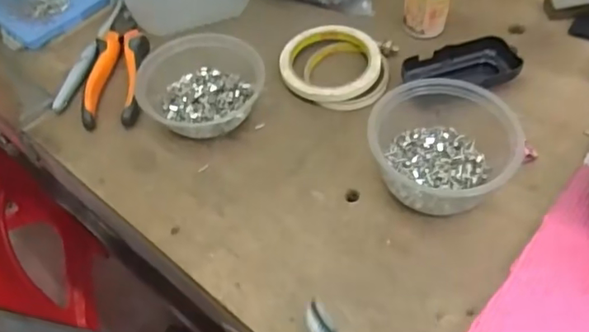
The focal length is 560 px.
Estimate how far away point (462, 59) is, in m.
0.528
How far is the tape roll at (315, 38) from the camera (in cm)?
55.6
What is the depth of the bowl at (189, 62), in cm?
52.1
